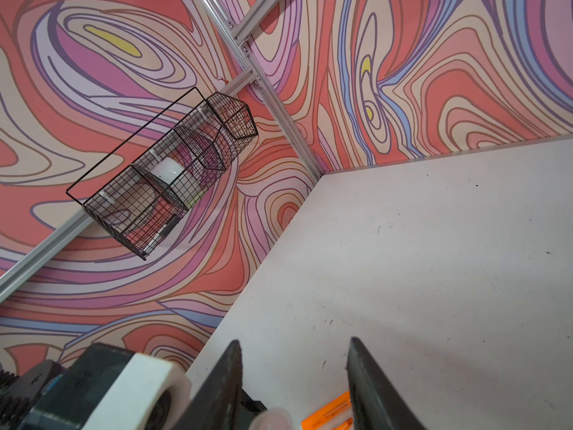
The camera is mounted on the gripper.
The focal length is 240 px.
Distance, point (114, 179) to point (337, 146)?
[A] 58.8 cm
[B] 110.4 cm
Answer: A
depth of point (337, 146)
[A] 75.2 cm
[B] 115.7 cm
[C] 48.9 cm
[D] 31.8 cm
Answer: A
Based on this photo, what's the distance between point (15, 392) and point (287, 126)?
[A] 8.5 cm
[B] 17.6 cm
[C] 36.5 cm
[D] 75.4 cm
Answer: D
